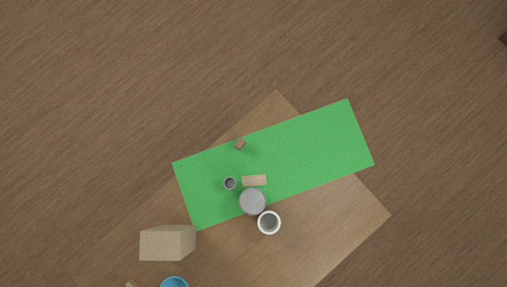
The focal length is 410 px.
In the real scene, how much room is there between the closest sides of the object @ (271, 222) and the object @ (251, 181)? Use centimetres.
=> 7.6 centimetres
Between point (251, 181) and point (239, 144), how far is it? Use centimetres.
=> 11.9 centimetres
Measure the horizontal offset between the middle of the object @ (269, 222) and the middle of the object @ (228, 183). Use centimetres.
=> 15.3 centimetres
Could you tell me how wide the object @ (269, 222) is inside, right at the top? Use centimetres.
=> 5.2 centimetres
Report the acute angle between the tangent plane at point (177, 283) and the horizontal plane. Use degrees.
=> 0°
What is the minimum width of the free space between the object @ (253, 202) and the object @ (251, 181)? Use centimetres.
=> 0.7 centimetres
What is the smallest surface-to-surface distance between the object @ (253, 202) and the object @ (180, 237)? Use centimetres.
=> 14.4 centimetres
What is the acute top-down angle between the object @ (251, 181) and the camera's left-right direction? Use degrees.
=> 6°
